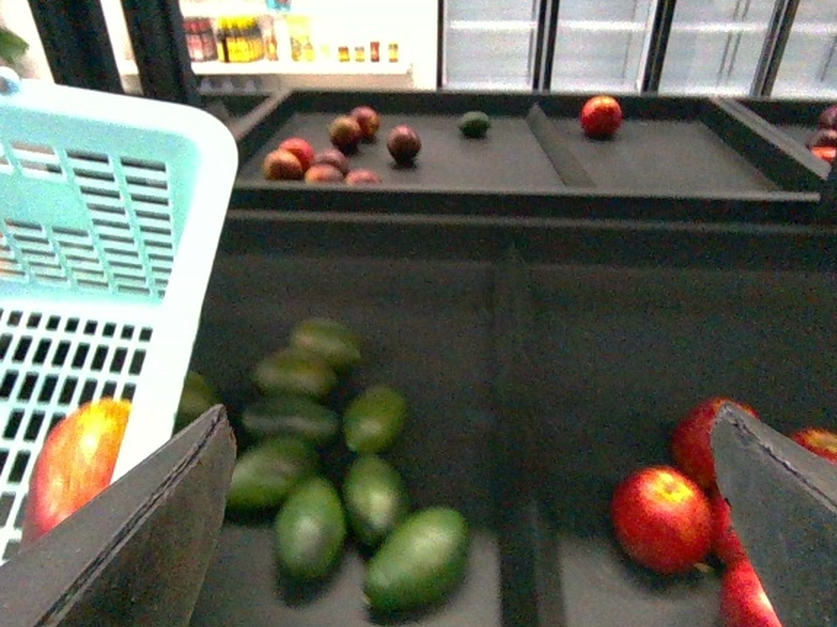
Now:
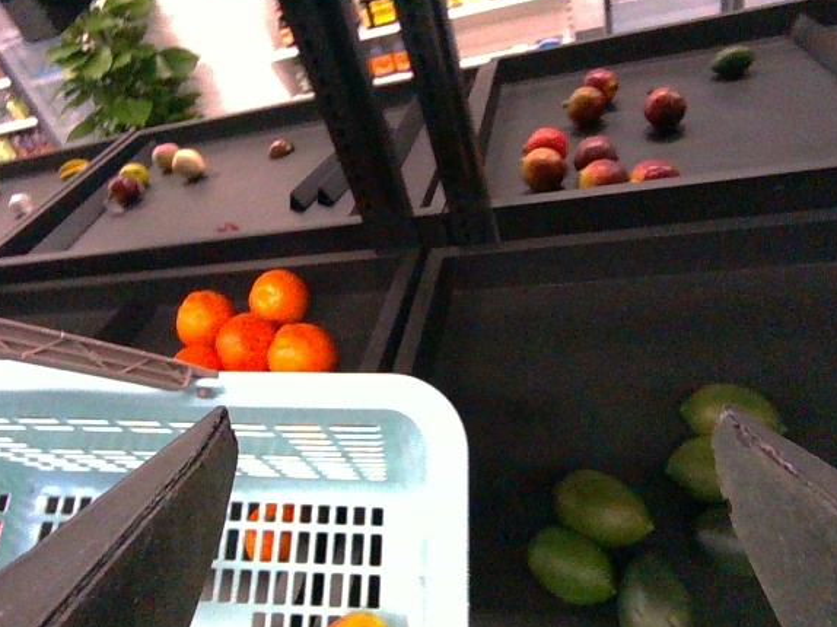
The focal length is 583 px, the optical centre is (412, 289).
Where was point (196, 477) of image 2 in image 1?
on the gripper
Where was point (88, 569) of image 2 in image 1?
on the gripper
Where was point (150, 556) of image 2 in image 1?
on the gripper
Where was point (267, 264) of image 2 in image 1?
hidden
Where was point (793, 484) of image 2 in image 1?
on the gripper
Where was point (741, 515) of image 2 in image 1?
on the gripper
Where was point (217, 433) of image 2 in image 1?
on the gripper
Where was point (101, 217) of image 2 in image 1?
out of view
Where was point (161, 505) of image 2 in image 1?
on the gripper
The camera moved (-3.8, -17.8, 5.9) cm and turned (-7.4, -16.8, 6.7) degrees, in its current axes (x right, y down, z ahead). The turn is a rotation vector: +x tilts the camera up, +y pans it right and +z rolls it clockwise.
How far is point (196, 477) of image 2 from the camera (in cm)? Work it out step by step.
Same point in image 1: it moves with the camera, so can't triangulate
Estimated depth ≈ 8.4 cm
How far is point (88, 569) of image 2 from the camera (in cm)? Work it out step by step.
Same point in image 1: it moves with the camera, so can't triangulate
Estimated depth ≈ 6.4 cm
